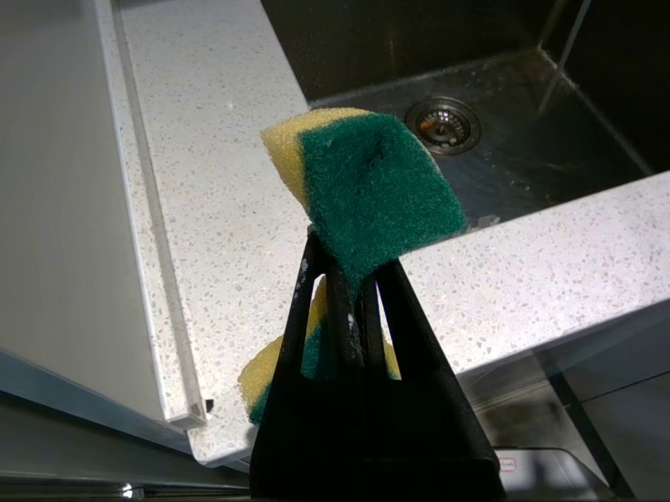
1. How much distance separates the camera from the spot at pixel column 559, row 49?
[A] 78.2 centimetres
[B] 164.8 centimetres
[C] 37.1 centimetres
[A] 78.2 centimetres
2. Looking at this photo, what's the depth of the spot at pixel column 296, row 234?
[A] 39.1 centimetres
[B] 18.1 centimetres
[A] 39.1 centimetres
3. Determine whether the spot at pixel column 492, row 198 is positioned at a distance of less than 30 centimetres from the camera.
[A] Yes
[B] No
[B] No
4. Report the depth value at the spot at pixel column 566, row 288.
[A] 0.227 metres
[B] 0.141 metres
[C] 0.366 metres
[C] 0.366 metres
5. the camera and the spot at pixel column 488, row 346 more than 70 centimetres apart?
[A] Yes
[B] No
[B] No
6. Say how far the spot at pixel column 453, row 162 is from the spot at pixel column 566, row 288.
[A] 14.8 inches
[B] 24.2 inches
[A] 14.8 inches
